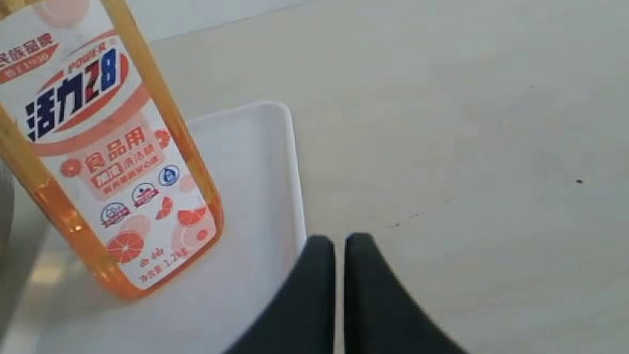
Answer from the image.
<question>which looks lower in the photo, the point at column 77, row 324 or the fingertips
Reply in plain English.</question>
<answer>In the photo, the point at column 77, row 324 appears lower than the fingertips.</answer>
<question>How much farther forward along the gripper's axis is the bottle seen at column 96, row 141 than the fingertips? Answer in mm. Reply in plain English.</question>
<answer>Only counting the approach direction, the bottle seen at column 96, row 141 is forward of the fingertip plane by 168 millimetres.</answer>
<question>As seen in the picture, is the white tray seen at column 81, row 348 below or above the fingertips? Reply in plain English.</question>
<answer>The white tray seen at column 81, row 348 appears below the fingertips in the picture.</answer>
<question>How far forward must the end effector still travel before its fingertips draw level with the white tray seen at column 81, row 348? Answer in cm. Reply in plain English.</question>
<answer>The along-axis distance from the fingertips to the white tray seen at column 81, row 348 works out to 16.0 centimetres.</answer>
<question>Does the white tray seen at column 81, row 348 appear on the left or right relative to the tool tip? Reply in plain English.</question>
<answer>Relative to my fingers, the white tray seen at column 81, row 348 is on my left.</answer>
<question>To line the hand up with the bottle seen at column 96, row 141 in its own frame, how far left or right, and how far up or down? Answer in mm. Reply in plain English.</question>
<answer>The sideways and vertical offset from the gripper's axis to the bottle seen at column 96, row 141 is 130 millimetres to the left and 35 millimetres down.</answer>
